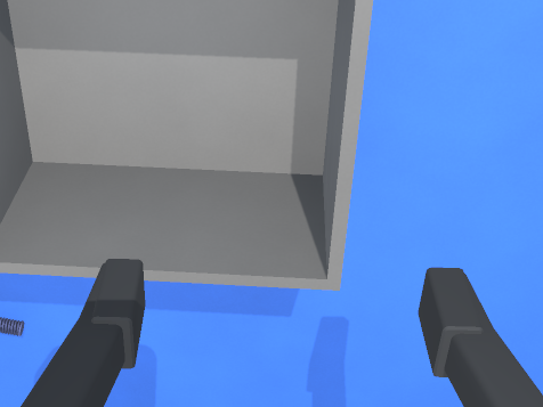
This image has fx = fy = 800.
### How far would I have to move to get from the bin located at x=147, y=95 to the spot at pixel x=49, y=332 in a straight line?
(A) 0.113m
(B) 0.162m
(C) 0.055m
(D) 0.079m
(A)

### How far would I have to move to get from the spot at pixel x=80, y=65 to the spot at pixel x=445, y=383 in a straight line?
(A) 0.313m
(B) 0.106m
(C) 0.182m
(C)

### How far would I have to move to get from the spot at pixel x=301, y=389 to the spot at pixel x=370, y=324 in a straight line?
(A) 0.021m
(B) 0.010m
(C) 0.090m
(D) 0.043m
(D)

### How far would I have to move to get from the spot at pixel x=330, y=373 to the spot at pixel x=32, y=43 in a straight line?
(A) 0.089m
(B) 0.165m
(B)

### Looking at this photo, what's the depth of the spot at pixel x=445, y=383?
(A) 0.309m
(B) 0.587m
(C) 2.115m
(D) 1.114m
(A)

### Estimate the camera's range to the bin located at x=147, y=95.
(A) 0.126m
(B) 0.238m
(B)

